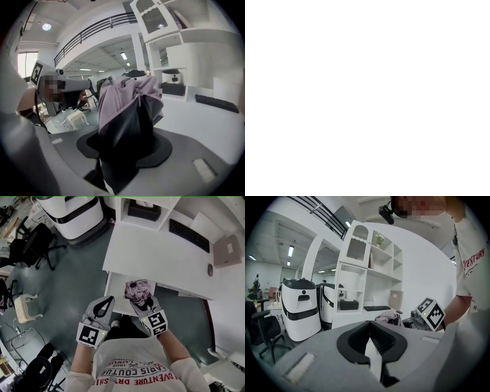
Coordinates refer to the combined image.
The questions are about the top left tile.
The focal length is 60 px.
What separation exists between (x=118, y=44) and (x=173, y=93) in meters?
2.918

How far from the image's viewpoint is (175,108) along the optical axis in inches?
11.17

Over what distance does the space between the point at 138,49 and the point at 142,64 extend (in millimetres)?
485

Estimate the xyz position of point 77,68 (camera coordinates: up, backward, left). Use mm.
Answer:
(2083, -3322, 3374)

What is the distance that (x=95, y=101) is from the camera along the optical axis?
2.525 m

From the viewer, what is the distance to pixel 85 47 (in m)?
1.572

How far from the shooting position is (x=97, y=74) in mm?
4621

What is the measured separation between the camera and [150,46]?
0.382 m

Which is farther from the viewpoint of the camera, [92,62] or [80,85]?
[92,62]

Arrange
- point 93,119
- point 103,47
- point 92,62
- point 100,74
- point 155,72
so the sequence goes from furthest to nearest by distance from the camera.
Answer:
1. point 100,74
2. point 92,62
3. point 103,47
4. point 93,119
5. point 155,72

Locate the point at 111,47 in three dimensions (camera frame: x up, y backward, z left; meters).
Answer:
(2.332, -2.255, 0.572)

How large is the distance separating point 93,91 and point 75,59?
2.360 meters

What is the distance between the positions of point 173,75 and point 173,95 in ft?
2.502

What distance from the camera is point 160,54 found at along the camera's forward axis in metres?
3.372

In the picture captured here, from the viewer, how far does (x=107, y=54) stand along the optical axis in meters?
2.623

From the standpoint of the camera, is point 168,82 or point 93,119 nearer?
point 168,82

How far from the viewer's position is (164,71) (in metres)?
0.898

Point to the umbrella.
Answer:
(126, 103)
